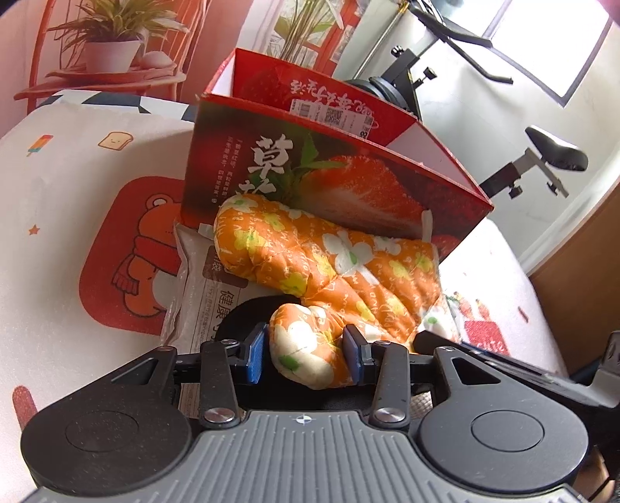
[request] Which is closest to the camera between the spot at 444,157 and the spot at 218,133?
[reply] the spot at 218,133
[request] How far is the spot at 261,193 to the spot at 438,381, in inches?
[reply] 7.2 in
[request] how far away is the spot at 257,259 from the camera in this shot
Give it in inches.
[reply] 6.6 in
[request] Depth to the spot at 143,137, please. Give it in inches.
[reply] 11.6 in
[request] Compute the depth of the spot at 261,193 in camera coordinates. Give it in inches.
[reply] 8.6 in
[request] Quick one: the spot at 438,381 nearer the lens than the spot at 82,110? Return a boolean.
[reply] true
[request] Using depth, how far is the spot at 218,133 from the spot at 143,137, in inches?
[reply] 7.8 in
